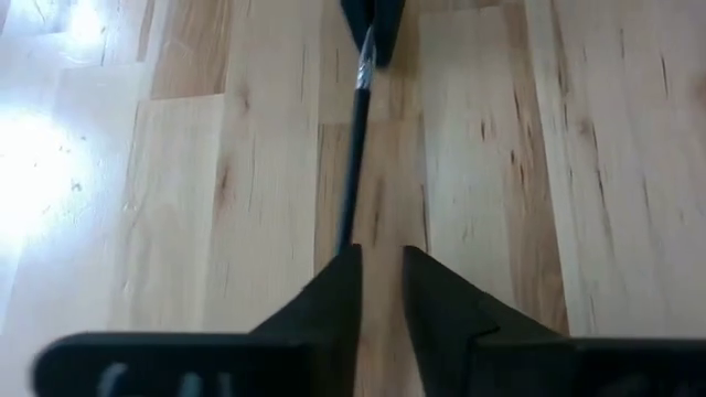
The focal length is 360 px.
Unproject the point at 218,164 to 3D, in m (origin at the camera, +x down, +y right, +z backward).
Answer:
(-0.016, -0.058, -0.152)

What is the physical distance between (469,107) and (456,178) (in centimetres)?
3.0

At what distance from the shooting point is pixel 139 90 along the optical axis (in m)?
0.168

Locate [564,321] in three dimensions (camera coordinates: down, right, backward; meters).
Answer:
(0.040, 0.070, -0.118)

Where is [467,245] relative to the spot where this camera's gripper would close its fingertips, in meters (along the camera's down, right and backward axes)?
(-0.003, 0.030, -0.019)

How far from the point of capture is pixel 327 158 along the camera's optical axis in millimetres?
145

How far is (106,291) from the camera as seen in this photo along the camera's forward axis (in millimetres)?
146

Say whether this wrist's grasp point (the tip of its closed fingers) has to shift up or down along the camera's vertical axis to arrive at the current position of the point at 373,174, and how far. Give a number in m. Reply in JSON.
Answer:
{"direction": "up", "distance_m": 0.029}

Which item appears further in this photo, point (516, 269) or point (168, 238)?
point (168, 238)

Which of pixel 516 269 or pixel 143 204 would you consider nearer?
pixel 516 269

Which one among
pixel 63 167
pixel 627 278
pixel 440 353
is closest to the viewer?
pixel 440 353

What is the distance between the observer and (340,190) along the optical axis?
5.55 inches

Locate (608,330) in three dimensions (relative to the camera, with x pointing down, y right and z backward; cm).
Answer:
(4.2, 8.3, -11.6)

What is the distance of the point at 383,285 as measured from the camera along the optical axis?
0.426 feet

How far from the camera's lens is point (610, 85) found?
135 millimetres

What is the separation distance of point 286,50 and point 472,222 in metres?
0.110

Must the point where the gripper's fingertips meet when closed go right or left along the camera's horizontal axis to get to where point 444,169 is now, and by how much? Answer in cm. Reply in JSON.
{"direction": "right", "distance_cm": 2.4}

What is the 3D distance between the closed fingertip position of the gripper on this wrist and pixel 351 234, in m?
0.030

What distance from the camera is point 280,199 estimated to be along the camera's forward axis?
0.144 m

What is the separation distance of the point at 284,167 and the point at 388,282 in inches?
2.47

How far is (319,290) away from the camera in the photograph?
0.239ft

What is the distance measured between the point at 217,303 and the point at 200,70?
0.106m

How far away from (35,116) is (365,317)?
0.611 feet

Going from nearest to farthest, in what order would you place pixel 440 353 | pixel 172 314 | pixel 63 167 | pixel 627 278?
pixel 440 353 < pixel 627 278 < pixel 172 314 < pixel 63 167

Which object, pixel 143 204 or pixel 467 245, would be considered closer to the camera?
pixel 467 245

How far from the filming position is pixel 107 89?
0.560 ft

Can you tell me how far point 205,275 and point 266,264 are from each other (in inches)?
1.00
